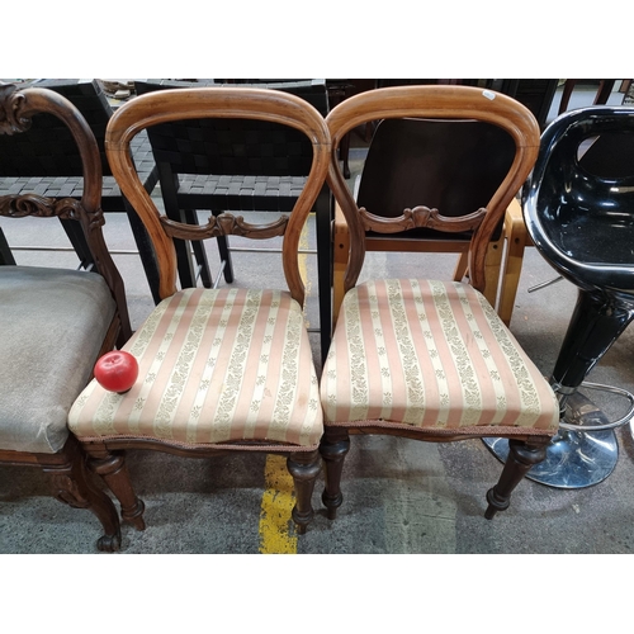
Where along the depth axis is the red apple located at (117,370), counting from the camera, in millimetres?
About 963 mm.

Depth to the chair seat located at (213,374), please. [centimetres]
Depth: 103.5 cm.

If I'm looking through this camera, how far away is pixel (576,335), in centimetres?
The camera is 118.6 cm from pixel (576,335).

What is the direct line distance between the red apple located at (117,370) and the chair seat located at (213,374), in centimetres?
Around 16.8 cm, point to point.

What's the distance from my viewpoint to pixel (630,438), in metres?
Pixel (630,438) sits about 1.436 m away.

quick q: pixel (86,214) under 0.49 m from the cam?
nope

